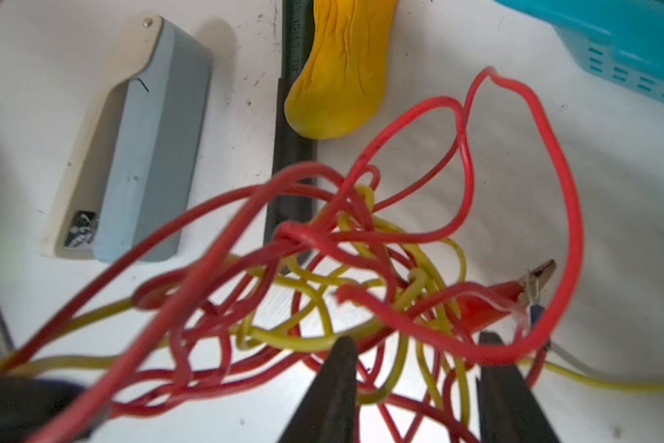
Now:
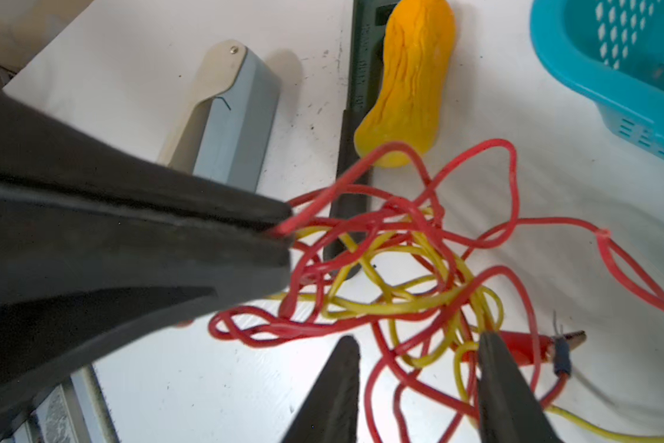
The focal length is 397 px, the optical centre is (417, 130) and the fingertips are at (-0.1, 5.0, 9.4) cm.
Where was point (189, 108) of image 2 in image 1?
[103, 95]
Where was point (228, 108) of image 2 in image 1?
[146, 90]
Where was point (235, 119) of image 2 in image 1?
[154, 102]
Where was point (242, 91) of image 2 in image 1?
[161, 69]
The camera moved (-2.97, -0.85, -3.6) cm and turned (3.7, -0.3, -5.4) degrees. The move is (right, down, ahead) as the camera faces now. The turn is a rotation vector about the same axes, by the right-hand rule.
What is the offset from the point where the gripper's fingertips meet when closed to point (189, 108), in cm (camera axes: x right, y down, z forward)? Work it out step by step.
Same point in image 1: (103, 95)
Lens distortion: small
Without the rotation = (103, 95) rotated by (-3.7, 0.3, 5.4) degrees = (112, 92)
Shift in x = 112 - 189 = -77 px
Pixels from centre = 112 - 417 = -305 px
Depth = (focal length * move right - pixels from centre * move ahead) / shift = (397 * (-2.97) - (-305) * (-3.6)) / (-77) = (-1179.09 - 1098) / (-77) = -2277.09 / (-77) = 29.6 cm
Right of the camera = (x - centre x) * depth / focal length = (189 - 417) * 29.6 / 397 = -17.0 cm
Down from the camera = (y - centre y) * depth / focal length = (108 - 130) * 29.6 / 397 = -1.6 cm
Offset = (right, down, depth) - fingertips = (-17.0, -1.6, 29.6) - (-0.1, 5.0, 9.4) = (-16.9, -6.6, 20.2) cm
Between the fingers? no
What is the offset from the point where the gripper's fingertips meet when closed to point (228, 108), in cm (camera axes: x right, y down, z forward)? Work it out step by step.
Same point in image 1: (146, 90)
Lens distortion: small
Without the rotation = (146, 90) rotated by (-3.7, 0.3, 5.4) degrees = (154, 91)
Shift in x = 154 - 228 = -74 px
Pixels from centre = 154 - 417 = -263 px
Depth = (focal length * move right - pixels from centre * move ahead) / shift = (397 * (-2.97) - (-263) * (-3.6)) / (-74) = (-1179.09 - 946.8) / (-74) = -2125.89 / (-74) = 28.7 cm
Right of the camera = (x - centre x) * depth / focal length = (228 - 417) * 28.7 / 397 = -13.7 cm
Down from the camera = (y - centre y) * depth / focal length = (108 - 130) * 28.7 / 397 = -1.6 cm
Offset = (right, down, depth) - fingertips = (-13.7, -1.6, 28.7) - (-0.1, 5.0, 9.4) = (-13.6, -6.6, 19.3) cm
Between the fingers? no
